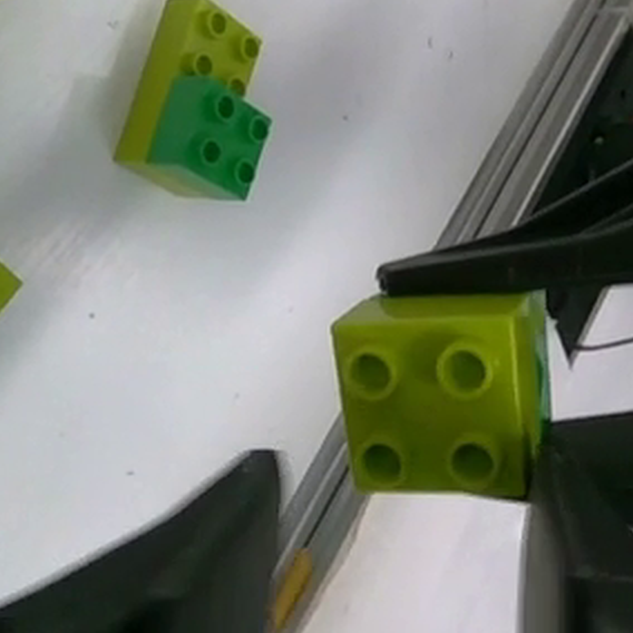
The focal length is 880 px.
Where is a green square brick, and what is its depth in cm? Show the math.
Pixel: (206, 148)
Endpoints: (184, 192), (235, 93)
Size in pixels = sqrt((235 - 184)^2 + (192 - 93)^2) = 111 px
Actual size: about 4.0 cm
Distance = focal length * actual size / size in pixels = 880 * 4.0 / 111 = 31.7 cm
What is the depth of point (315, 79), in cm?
37.4
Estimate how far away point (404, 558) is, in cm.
47.7
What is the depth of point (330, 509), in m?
0.431
